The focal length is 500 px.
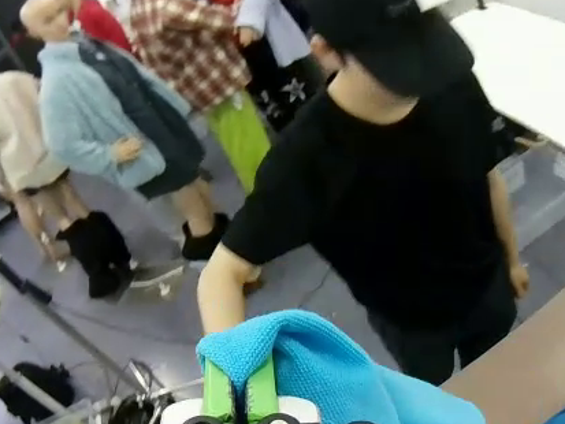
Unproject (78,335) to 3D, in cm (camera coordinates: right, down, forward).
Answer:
(-74.8, 45.3, 168.3)

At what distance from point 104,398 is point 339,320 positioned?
1289 mm

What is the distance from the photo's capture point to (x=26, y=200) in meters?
3.27

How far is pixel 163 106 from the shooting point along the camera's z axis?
1980mm

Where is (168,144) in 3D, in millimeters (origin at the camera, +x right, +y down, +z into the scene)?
(-455, -274, 1952)

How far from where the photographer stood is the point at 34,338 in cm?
297.2

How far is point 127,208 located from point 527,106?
118.09 inches

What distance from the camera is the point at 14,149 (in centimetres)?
243.4

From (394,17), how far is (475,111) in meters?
0.36

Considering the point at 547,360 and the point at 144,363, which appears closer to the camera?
the point at 547,360

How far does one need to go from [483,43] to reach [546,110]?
511mm

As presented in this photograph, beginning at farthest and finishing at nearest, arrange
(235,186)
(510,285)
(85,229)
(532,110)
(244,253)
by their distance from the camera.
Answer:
1. (235,186)
2. (85,229)
3. (532,110)
4. (510,285)
5. (244,253)

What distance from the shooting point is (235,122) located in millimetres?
2378

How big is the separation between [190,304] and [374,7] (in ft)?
7.50

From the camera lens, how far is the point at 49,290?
3334 millimetres

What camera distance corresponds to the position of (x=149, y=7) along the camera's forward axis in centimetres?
194.6

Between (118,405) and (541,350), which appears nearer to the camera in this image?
(541,350)

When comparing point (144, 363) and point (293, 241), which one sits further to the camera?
point (144, 363)

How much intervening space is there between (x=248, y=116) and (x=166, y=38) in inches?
22.43

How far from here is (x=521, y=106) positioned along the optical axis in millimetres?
1359

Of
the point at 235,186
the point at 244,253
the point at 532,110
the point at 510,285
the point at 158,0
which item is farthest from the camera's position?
the point at 235,186

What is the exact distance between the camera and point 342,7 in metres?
0.56

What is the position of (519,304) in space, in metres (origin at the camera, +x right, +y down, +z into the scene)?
(0.982, 0.376, 1.875)
